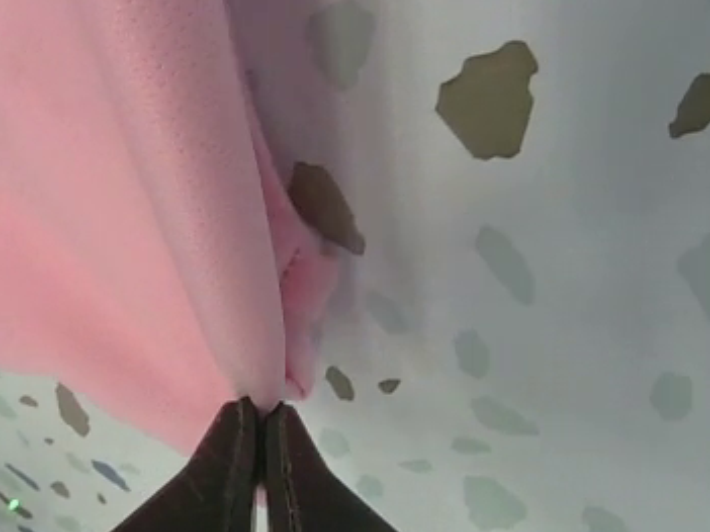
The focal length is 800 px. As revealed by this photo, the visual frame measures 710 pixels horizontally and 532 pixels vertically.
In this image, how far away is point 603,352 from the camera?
14.5cm

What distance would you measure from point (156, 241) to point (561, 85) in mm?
79

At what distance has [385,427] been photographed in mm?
183

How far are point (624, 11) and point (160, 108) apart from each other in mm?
64

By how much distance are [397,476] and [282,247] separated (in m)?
0.074

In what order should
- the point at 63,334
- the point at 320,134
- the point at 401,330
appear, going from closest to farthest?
the point at 320,134
the point at 401,330
the point at 63,334

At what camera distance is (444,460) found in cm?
18.1

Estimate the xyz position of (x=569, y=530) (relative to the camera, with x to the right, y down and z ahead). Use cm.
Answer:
(4.7, 5.9, 17.9)

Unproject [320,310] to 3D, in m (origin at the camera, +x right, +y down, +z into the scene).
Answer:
(-0.007, 0.009, 0.163)

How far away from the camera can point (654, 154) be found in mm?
120

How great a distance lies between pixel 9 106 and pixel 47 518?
0.696 feet

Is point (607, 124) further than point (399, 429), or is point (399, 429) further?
point (399, 429)

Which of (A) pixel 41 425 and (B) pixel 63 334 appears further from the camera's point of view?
(A) pixel 41 425

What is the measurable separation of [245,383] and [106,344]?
0.061 m

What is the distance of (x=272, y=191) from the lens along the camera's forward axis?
0.475ft

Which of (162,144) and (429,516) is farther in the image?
(429,516)

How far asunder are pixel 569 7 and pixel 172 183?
6.2cm

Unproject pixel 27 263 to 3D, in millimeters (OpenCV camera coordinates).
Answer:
(-78, -1, 183)

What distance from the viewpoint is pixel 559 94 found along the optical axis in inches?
4.72

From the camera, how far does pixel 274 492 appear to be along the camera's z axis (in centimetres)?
9.8

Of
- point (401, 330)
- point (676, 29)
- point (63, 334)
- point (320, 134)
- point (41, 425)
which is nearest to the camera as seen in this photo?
point (676, 29)

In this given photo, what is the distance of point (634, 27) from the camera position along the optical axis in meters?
0.111

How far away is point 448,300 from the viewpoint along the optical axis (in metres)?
0.152
